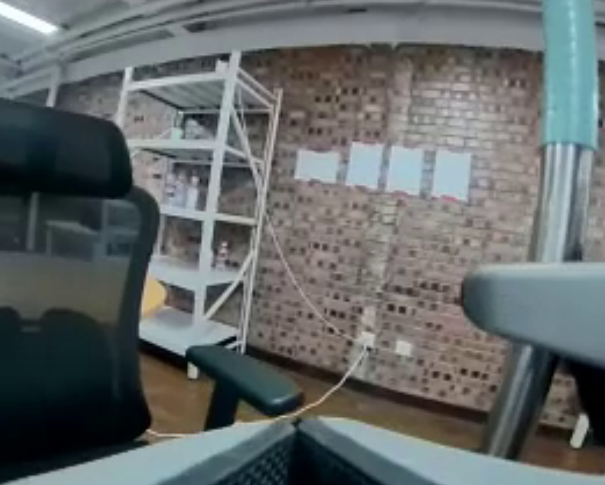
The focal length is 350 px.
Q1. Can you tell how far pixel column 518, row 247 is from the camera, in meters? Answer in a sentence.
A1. I'd estimate 1.95 m.

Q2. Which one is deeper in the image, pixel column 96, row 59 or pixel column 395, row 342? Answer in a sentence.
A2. I'd go with pixel column 96, row 59.

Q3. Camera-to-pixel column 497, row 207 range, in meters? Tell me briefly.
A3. Estimated at 2.01 m.

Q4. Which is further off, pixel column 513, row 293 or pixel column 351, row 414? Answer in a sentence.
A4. The farther one is pixel column 351, row 414.

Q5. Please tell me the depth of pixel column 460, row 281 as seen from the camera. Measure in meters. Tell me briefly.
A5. Roughly 2.08 m.

